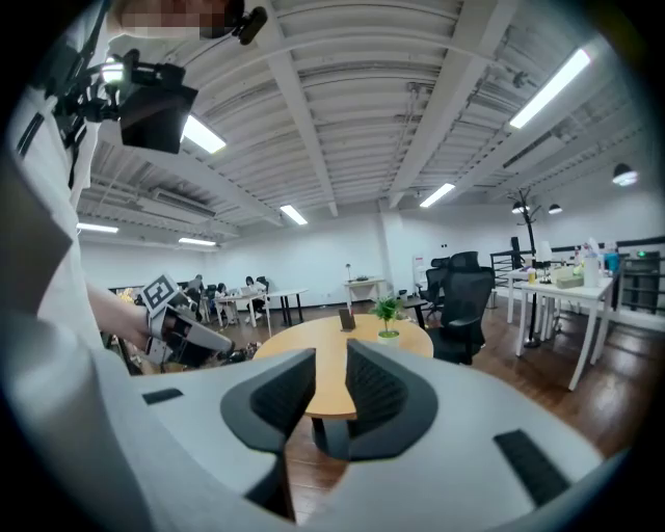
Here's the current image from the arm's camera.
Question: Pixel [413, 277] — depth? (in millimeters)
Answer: 4218

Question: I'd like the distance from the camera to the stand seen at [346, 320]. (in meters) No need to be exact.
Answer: 1.04

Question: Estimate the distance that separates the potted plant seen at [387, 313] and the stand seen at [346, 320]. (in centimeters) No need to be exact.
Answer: 45

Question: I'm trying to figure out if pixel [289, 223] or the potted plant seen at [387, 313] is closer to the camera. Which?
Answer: potted plant seen at [387, 313]

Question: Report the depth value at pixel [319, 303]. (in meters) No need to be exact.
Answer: 4.71

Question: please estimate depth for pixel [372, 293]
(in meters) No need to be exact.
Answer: 4.54

